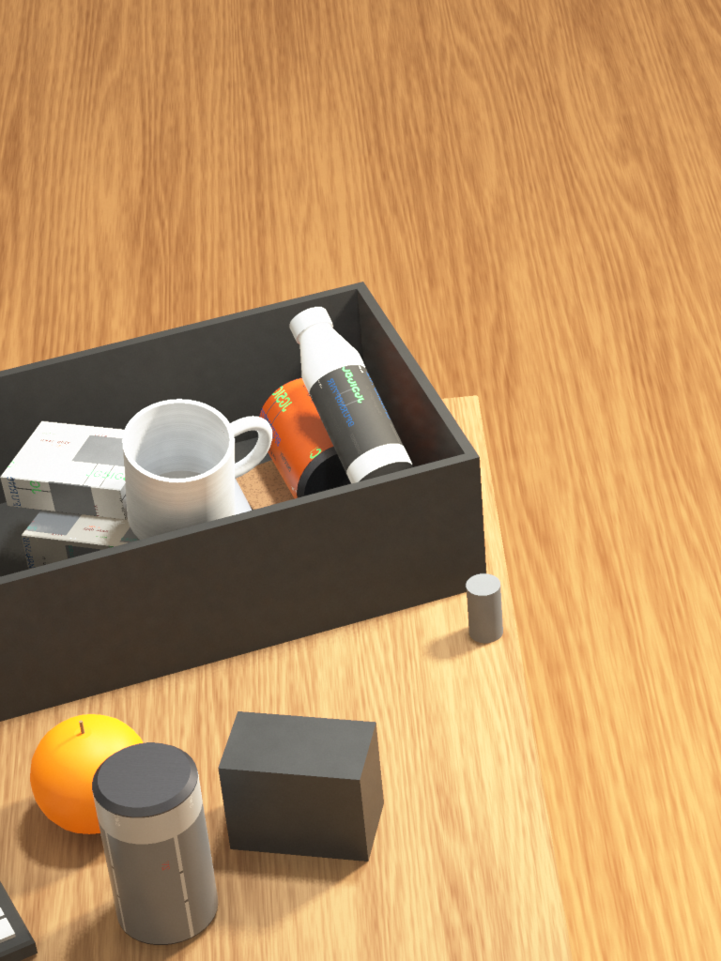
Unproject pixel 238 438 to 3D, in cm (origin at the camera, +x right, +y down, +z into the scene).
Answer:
(-9.9, -3.4, 200.5)

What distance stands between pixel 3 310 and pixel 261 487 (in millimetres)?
1518

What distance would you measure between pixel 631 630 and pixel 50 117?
59.42 inches

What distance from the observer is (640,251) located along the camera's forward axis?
335.8cm

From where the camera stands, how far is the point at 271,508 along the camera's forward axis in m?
1.738

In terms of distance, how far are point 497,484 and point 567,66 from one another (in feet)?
3.521

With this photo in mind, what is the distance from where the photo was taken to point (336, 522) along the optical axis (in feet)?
5.767

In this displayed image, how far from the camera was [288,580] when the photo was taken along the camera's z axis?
1.773m

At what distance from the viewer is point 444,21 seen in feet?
12.990

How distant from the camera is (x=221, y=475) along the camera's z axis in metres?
1.723

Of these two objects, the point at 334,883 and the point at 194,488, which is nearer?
the point at 334,883

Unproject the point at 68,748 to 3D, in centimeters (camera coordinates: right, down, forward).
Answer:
(-19.3, 17.7, 162.3)

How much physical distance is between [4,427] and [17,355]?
4.466 ft

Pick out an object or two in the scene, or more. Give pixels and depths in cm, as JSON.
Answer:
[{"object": "mug", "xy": [184, 454], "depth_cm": 179.7}, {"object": "bottle", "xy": [346, 400], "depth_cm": 179.1}]

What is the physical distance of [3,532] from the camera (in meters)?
1.933

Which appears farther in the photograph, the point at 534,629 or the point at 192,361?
the point at 534,629

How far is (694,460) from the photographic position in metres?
2.969

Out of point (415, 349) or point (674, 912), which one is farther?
point (415, 349)
